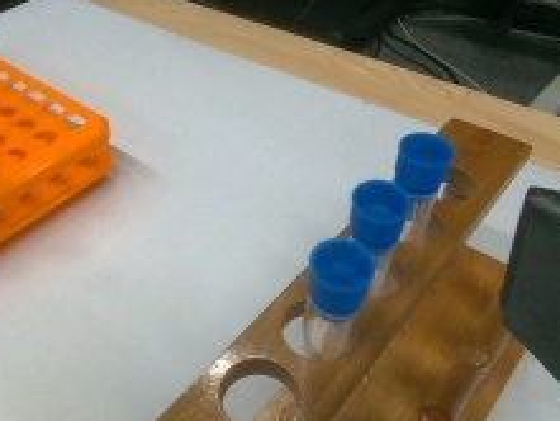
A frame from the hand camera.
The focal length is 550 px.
### What depth would a depth sensor at the camera report for the surface at (x=426, y=110)? Reply in plain English.
The estimated depth of the surface at (x=426, y=110) from the camera is 462 mm.

### What's the camera depth reading for the wooden rack located at (x=409, y=381)? Reply in plain English.
Along the camera's viewing axis, the wooden rack located at (x=409, y=381) is 248 mm out.

### Let me know the depth of the surface at (x=115, y=8). Reply in plain English.
The camera depth at the surface at (x=115, y=8) is 603 mm.

